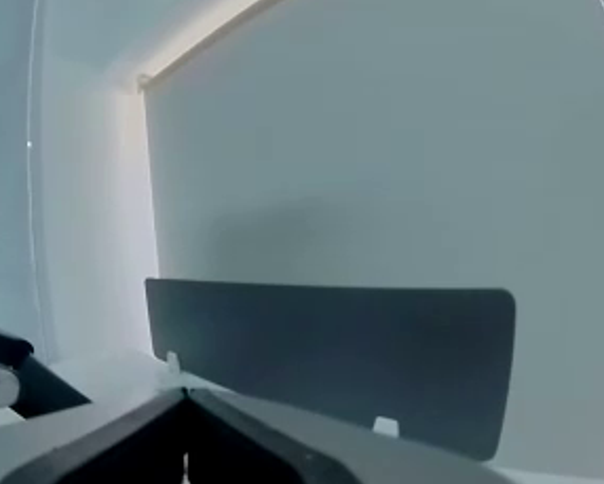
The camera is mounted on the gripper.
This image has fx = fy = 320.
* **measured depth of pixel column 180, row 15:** 29in
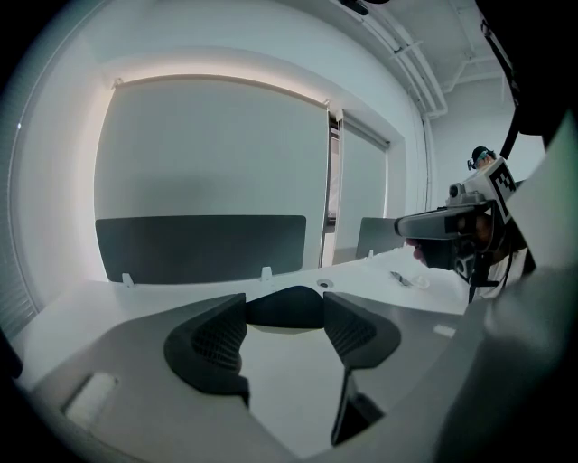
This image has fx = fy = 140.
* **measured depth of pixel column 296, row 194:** 29in
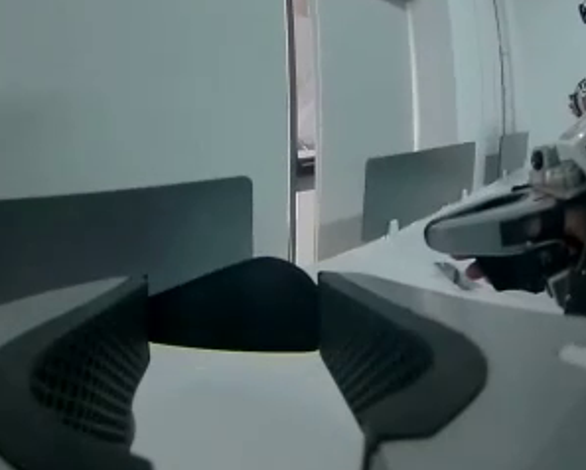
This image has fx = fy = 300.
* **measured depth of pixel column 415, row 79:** 52in
